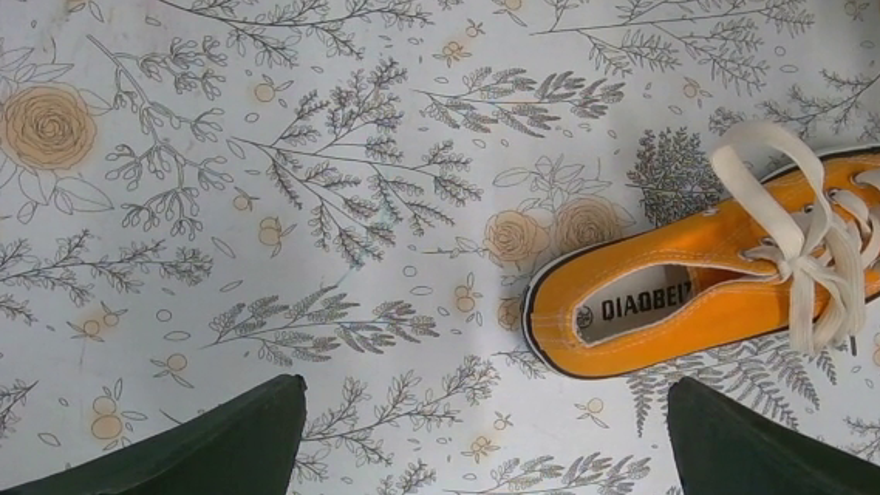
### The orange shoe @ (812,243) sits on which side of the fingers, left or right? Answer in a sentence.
For the orange shoe, it's right.

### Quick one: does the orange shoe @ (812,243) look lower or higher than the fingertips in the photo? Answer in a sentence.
The orange shoe @ (812,243) is higher in the photo.

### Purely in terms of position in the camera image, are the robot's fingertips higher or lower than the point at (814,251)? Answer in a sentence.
The robot's fingertips are lower in the camera image.

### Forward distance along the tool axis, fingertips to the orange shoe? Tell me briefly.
9.8 cm in the pointing direction.

